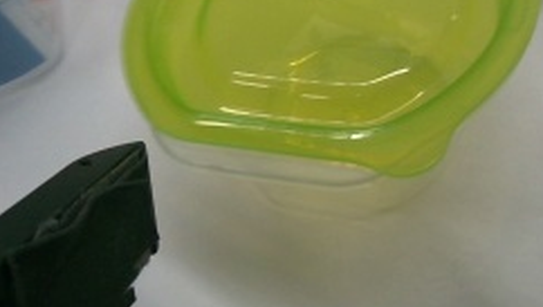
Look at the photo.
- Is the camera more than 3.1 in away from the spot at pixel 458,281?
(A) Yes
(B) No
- A
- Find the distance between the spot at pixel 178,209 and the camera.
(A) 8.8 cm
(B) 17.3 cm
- B
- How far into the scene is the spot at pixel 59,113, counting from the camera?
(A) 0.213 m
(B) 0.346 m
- A
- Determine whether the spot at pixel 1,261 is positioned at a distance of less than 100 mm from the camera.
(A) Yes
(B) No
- A
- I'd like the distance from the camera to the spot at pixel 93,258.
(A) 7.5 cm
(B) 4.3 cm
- A
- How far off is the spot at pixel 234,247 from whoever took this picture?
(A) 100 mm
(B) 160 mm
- B
